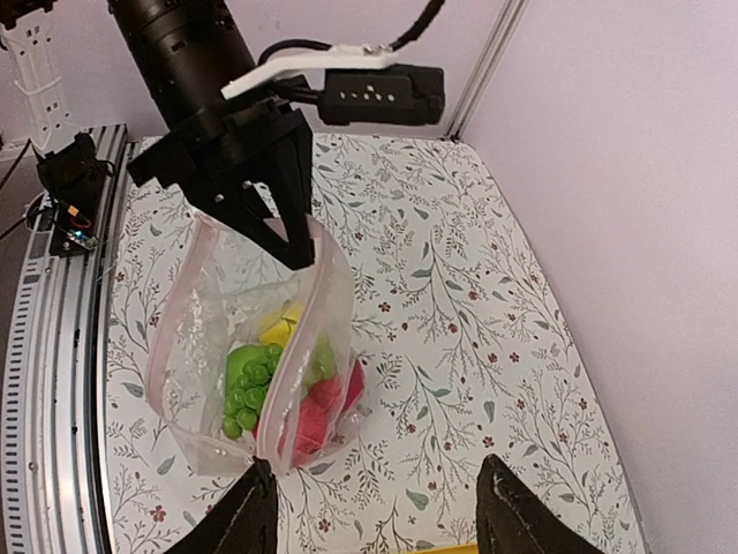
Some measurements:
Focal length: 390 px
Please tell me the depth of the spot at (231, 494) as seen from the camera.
about 7.2 cm
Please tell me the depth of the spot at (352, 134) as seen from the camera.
about 78.3 cm
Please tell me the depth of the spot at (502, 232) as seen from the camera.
about 70.8 cm
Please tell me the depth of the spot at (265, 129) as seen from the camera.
about 16.7 cm
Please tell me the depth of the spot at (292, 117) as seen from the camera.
about 18.9 cm
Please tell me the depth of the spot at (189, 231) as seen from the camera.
about 53.9 cm
